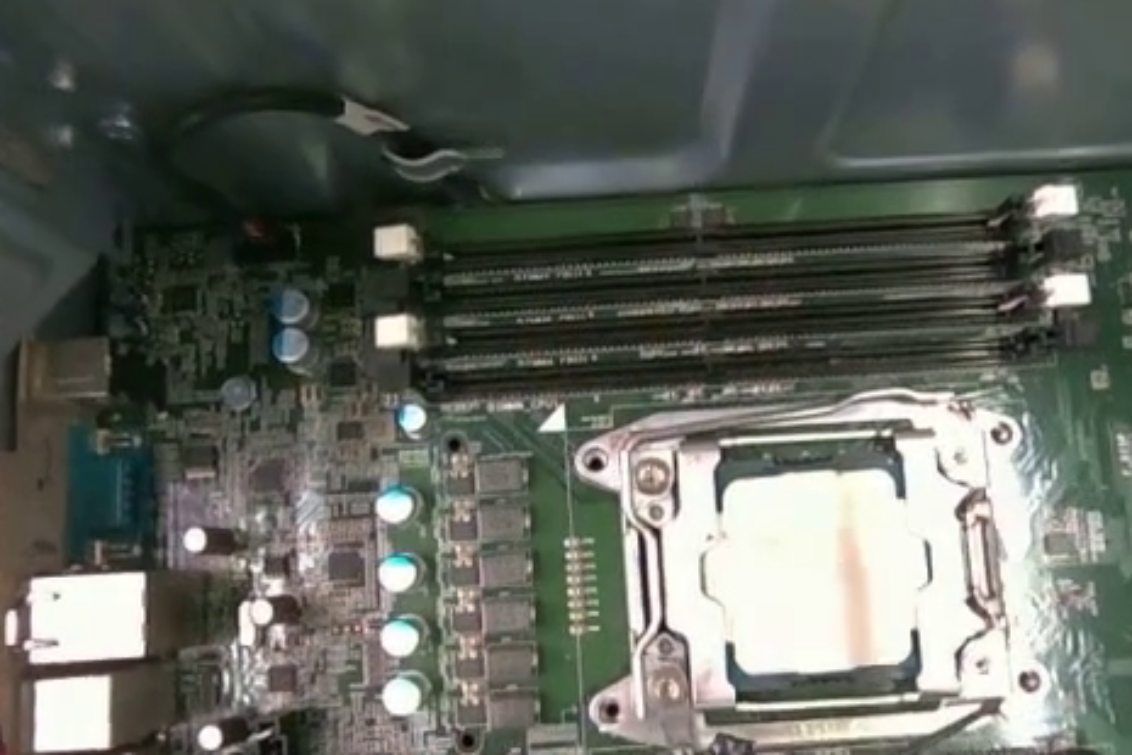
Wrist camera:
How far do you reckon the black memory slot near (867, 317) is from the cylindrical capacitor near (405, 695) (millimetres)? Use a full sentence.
The direct distance between the black memory slot near (867, 317) and the cylindrical capacitor near (405, 695) works out to 135 millimetres.
